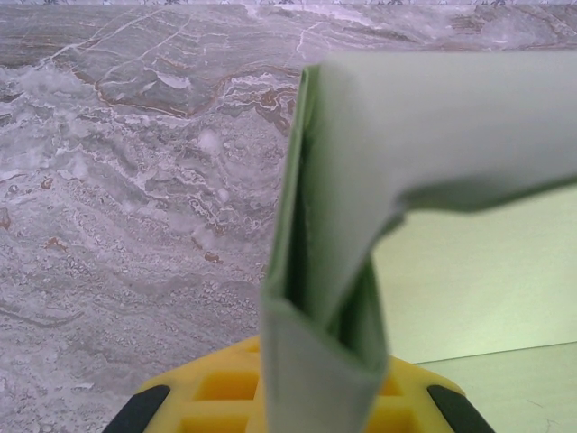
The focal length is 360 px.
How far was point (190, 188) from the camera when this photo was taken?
0.787ft

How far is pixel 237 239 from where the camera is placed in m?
0.22

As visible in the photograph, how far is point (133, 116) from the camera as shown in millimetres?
266

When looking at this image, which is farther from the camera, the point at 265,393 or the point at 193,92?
the point at 193,92

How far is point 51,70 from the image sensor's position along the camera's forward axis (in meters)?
0.28

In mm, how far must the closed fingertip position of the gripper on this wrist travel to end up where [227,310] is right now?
119

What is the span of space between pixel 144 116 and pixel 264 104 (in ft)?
0.30

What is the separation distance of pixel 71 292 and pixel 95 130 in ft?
0.40

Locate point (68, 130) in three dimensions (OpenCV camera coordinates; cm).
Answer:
(-16.5, -6.4, 25.7)

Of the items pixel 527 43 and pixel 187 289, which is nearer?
pixel 187 289

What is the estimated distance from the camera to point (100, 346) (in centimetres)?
19.2

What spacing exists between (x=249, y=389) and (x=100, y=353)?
0.517ft

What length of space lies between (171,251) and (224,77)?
0.15 m

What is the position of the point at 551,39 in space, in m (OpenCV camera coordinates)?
(0.246, -0.169, 0.333)

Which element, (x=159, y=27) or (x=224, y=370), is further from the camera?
(x=159, y=27)

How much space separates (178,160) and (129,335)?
0.12 meters

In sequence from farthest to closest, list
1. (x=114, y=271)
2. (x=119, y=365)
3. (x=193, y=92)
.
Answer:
(x=193, y=92), (x=114, y=271), (x=119, y=365)

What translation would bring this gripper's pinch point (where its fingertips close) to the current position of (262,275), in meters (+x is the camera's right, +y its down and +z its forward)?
(-0.020, 0.000, 0.122)

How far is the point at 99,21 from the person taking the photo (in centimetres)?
31.5

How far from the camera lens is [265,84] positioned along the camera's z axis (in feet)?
0.94

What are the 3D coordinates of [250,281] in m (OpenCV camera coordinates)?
(-0.026, 0.039, 0.212)

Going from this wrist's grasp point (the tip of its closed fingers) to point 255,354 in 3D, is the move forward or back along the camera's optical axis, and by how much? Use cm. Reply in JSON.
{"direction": "back", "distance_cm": 1.7}

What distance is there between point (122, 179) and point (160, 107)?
0.07 m

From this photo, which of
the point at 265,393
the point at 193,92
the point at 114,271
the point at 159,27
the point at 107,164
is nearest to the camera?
the point at 265,393

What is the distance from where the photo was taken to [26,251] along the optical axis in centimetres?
21.4

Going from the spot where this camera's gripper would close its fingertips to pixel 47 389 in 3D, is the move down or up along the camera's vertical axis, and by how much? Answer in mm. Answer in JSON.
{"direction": "down", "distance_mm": 54}

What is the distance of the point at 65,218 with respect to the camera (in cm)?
22.5
